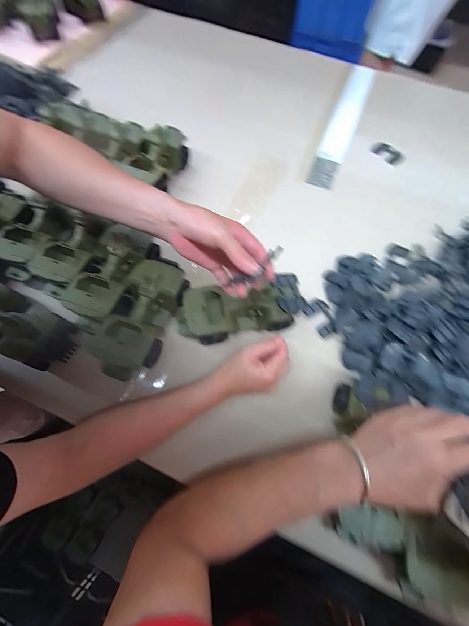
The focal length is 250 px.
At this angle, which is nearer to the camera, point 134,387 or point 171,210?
point 171,210

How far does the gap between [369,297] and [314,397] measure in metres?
0.20

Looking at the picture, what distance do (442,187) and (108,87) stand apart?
932mm

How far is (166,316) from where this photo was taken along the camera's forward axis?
41.3 centimetres

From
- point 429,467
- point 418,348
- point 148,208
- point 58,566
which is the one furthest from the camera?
point 58,566

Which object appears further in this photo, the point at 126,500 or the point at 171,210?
the point at 126,500

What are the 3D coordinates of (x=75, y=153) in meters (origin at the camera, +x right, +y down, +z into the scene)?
(-0.181, -0.181, 0.287)

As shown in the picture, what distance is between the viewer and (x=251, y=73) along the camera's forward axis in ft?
2.68

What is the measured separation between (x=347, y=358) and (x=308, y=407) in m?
0.10

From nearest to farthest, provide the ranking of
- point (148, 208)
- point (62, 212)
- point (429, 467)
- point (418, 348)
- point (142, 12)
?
point (429, 467) < point (148, 208) < point (418, 348) < point (62, 212) < point (142, 12)

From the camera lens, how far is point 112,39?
746 millimetres

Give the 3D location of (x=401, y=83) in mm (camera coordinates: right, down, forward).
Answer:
(529, -724, 798)

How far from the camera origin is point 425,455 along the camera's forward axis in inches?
8.86

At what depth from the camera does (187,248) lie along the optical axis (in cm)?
30.1

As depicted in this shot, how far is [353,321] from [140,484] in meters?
0.90

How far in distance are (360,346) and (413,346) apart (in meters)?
0.07

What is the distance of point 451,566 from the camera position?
10.50 inches

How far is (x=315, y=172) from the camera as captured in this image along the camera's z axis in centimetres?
59.4

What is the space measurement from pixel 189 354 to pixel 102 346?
13.1 cm

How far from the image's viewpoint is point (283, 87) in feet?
2.46

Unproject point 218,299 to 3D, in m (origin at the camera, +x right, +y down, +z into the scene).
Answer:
(-0.026, -0.022, 0.404)

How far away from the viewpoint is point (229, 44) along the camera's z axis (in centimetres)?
85.0

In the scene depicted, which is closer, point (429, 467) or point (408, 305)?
point (429, 467)
